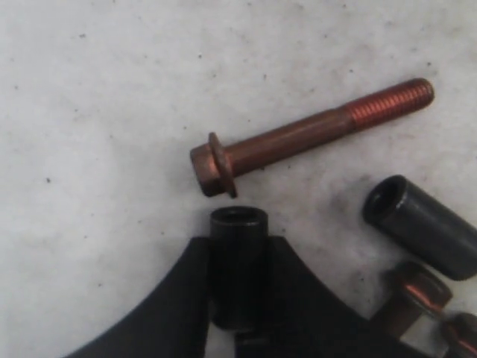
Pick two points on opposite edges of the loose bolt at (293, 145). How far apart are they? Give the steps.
Real size: about 6.2 cm
Endpoints: (195, 172), (397, 118)
Size in pixels = sqrt((397 - 195)^2 + (172 - 118)^2) = 209 px
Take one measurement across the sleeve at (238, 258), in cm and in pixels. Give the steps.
Real size: about 3.6 cm
Endpoints: (238, 206), (238, 331)
Size in pixels = 331 - 206 = 125 px
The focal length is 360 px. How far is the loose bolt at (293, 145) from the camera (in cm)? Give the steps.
Depth = focal length * real size / size in pixels = 360 * 6.2 / 209 = 10.7 cm
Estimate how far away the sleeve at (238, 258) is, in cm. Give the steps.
Depth = focal length * real size / size in pixels = 360 * 3.6 / 125 = 10.4 cm
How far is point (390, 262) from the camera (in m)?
0.12
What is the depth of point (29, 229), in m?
0.12
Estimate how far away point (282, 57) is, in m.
0.11
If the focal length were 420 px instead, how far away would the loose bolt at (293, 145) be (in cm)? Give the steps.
Depth = focal length * real size / size in pixels = 420 * 6.2 / 209 = 12.5 cm
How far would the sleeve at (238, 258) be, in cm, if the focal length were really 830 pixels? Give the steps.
Depth = focal length * real size / size in pixels = 830 * 3.6 / 125 = 23.9 cm
